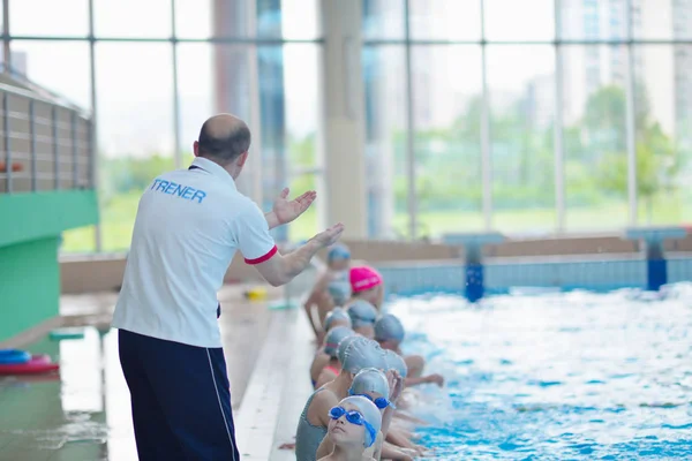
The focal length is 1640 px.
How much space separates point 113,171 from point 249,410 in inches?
624

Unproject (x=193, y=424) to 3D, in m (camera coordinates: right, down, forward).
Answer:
(-0.42, 0.53, 4.47)

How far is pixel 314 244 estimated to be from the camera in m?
4.78

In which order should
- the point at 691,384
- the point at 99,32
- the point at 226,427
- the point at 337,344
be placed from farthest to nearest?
the point at 99,32, the point at 691,384, the point at 337,344, the point at 226,427

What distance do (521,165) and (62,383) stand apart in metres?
15.4

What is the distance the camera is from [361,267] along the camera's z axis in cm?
1184

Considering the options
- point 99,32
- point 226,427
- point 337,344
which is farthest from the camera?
point 99,32

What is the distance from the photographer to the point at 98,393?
34.0 feet

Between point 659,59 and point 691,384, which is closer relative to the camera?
point 691,384

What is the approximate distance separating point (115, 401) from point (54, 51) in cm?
1416

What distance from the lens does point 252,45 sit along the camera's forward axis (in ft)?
79.2

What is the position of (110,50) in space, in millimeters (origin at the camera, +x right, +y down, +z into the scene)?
(-3367, -2577, 23478)

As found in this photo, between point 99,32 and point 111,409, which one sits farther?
point 99,32

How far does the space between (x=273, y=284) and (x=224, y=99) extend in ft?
64.4

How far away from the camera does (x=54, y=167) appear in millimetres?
15375

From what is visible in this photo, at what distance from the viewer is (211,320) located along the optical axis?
4532 mm

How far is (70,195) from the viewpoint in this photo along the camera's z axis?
14.9m

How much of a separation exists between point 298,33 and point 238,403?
15214 millimetres

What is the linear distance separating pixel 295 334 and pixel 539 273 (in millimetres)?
8145

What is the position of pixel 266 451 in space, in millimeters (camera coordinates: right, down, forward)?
(-348, 974, 7252)

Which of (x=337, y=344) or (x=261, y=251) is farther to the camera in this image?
(x=337, y=344)

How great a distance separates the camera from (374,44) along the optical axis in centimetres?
2437

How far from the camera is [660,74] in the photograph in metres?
25.6
